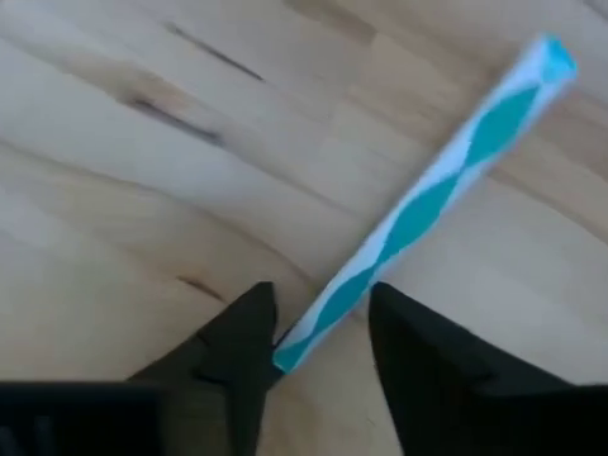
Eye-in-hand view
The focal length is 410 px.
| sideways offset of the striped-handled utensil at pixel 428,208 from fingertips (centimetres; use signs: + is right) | +2.6 |
